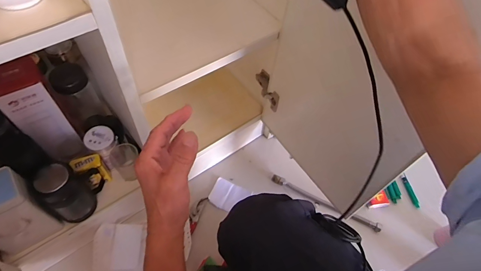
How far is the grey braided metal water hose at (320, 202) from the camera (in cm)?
81.9
